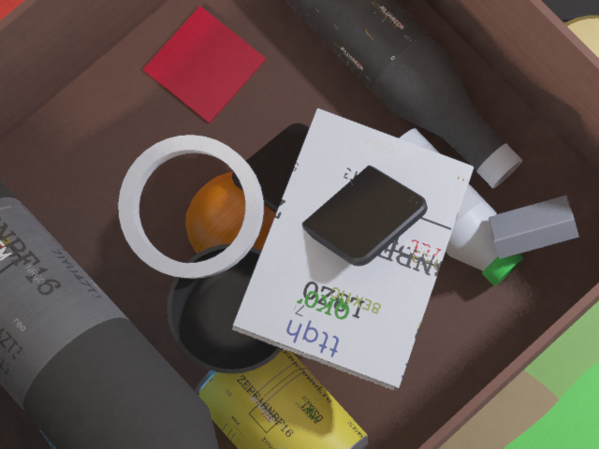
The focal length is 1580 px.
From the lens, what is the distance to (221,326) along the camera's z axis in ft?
3.62

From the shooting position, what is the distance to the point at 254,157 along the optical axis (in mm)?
1135

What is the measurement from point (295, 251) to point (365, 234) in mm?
50

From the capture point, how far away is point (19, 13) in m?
1.06

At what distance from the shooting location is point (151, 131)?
121.2 cm

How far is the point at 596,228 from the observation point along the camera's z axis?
1.19m

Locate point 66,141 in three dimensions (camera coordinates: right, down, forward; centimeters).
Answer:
(-17.8, -6.3, 121.1)

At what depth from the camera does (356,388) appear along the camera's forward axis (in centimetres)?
116.5

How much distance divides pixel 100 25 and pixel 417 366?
34.5 cm

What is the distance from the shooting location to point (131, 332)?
999mm

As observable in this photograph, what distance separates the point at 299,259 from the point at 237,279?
57 mm

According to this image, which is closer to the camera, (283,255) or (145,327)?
(283,255)

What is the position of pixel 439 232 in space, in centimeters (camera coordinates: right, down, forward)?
(9.6, 0.5, 108.8)

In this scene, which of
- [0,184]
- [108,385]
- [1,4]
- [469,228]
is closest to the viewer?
[108,385]

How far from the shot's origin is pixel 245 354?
109.2 cm

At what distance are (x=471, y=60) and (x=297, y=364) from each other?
283 mm

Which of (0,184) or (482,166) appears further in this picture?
(482,166)
